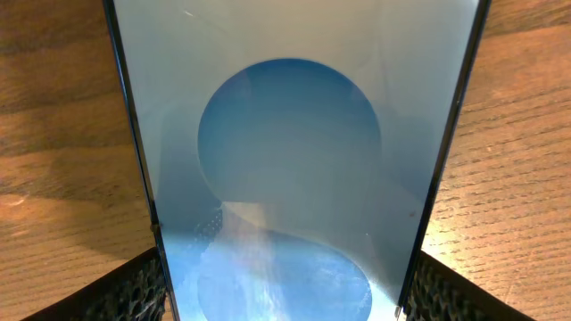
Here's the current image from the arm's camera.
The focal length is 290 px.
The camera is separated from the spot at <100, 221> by 4 inches.
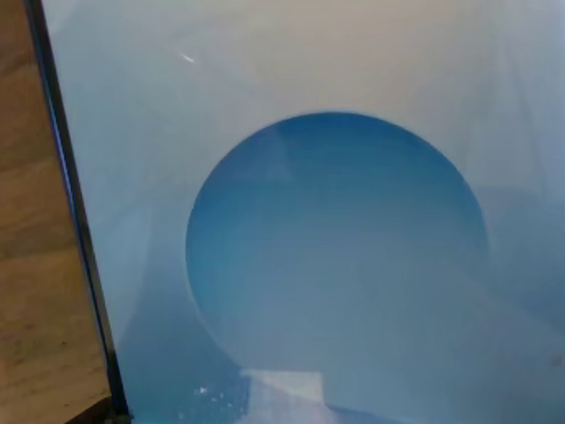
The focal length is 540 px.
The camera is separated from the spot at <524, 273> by 3 inches.
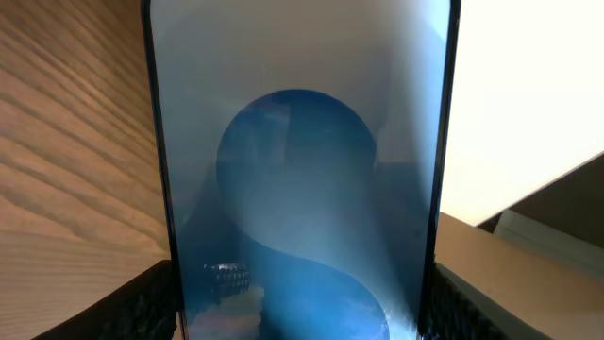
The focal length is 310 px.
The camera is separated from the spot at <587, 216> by 28 inches.
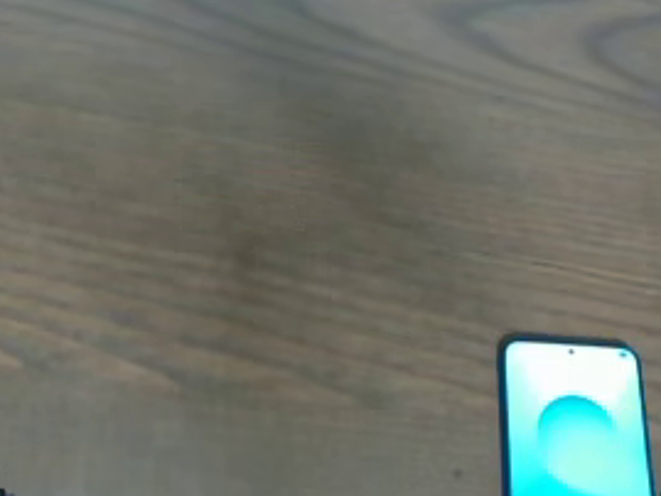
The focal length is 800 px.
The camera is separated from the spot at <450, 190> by 18 inches.
